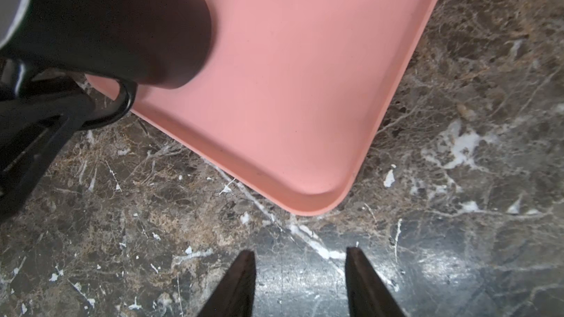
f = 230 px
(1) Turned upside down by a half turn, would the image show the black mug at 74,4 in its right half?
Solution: Yes
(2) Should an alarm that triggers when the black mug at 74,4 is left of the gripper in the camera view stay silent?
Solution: No
